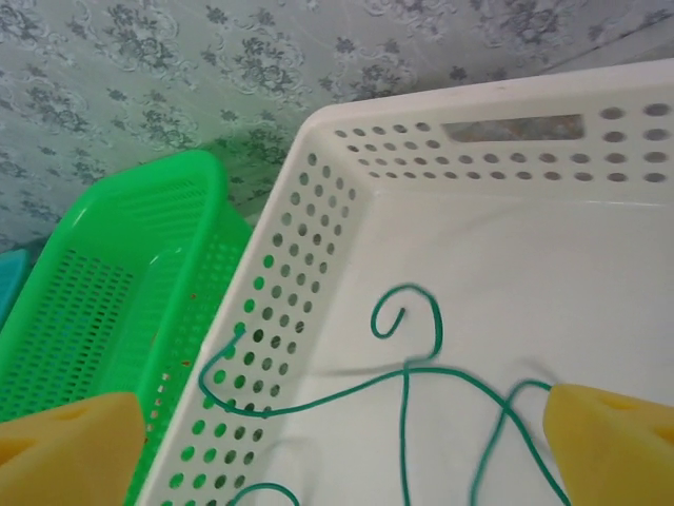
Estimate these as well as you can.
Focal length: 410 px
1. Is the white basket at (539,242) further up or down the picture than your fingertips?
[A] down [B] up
[B]
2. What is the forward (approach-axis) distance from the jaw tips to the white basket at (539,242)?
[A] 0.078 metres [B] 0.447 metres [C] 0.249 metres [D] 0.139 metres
[D]
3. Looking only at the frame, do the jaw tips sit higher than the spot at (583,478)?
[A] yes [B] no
[A]
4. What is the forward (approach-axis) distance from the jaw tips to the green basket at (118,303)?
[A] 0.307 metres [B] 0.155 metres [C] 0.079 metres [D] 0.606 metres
[A]
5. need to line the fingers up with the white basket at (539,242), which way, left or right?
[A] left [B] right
[B]
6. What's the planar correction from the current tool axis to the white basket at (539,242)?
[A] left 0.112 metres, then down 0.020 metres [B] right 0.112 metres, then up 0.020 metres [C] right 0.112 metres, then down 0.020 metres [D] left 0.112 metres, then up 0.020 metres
[C]
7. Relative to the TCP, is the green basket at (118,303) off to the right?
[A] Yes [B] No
[B]
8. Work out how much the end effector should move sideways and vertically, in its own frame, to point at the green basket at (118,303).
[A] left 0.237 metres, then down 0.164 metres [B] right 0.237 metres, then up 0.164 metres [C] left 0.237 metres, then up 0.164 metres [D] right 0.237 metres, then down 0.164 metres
[A]
